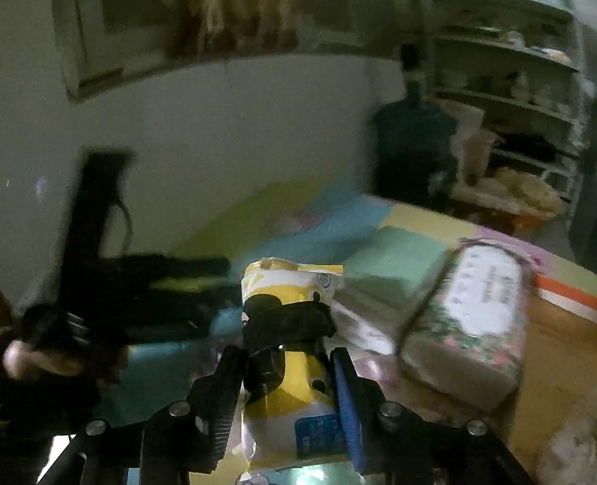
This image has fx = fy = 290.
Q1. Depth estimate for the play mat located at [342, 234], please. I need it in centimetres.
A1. 37.5 centimetres

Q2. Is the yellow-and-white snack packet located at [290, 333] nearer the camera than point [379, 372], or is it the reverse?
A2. The yellow-and-white snack packet located at [290, 333]

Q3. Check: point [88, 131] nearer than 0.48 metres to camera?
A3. Yes

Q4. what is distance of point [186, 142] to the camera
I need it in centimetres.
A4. 39.3 centimetres

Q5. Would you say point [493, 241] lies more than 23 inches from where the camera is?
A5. No

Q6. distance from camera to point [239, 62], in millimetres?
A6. 425 millimetres

